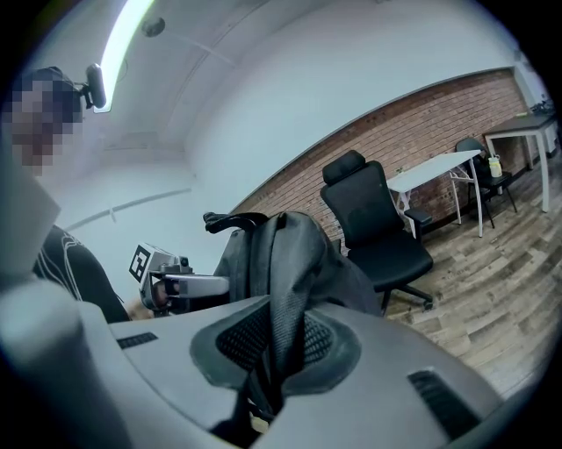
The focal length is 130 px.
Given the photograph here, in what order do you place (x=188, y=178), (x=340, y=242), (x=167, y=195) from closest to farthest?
(x=340, y=242)
(x=167, y=195)
(x=188, y=178)

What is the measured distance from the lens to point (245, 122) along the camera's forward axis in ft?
4.433

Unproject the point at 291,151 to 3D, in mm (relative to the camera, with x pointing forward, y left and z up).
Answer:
(1301, -100, 800)

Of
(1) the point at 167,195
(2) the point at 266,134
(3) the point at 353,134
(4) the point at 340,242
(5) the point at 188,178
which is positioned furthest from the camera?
(5) the point at 188,178

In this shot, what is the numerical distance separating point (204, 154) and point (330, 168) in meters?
1.905

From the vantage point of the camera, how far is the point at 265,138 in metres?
1.344

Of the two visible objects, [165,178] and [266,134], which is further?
[165,178]

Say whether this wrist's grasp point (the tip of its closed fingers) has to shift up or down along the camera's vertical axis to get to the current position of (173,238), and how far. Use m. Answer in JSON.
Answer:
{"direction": "down", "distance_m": 0.099}

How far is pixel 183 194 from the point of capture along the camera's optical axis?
171.8cm

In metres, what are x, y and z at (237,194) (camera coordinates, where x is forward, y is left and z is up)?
(1.768, 0.615, 0.446)

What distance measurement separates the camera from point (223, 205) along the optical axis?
1941mm

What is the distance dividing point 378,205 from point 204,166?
7.659 feet

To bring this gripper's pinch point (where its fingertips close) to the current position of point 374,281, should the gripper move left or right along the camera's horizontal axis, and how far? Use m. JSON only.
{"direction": "right", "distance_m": 0.520}

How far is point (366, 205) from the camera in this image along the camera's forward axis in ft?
2.943

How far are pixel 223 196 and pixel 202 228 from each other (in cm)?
56.2

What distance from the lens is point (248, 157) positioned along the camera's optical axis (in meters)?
1.512

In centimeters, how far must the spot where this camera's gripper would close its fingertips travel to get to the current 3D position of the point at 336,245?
83.1

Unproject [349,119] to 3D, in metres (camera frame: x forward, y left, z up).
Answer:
(0.964, -0.638, 0.999)

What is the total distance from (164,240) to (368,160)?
8.164ft

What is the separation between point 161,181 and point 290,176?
6.090 ft

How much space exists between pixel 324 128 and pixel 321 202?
2.566ft

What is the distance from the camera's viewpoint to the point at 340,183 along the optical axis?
0.978 metres

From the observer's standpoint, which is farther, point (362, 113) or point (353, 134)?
point (353, 134)

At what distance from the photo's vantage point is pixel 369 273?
695mm

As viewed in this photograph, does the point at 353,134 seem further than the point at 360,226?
Yes

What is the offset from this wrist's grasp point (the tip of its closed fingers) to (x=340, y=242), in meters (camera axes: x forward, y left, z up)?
(0.761, -0.410, -0.059)

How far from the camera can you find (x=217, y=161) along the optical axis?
5.620ft
